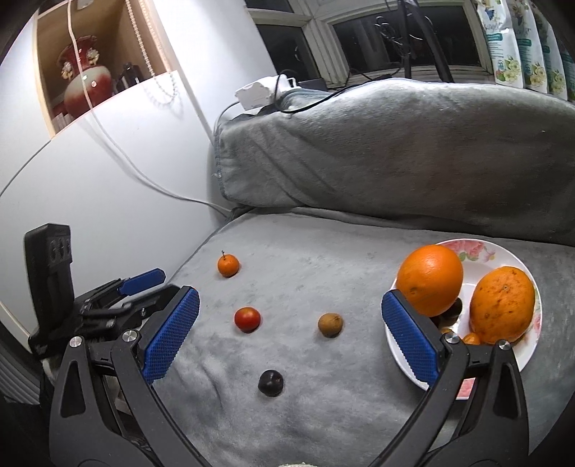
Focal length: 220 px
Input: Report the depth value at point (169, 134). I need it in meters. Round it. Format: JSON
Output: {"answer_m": 0.39}
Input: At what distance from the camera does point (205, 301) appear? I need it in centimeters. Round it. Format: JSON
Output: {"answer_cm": 33}
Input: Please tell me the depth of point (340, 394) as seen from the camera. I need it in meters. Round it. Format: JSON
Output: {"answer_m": 0.16}
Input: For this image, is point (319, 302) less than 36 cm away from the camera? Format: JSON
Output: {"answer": true}
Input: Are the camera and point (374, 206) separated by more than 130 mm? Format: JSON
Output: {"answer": true}
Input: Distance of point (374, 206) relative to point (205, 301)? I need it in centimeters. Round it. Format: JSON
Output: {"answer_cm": 30}
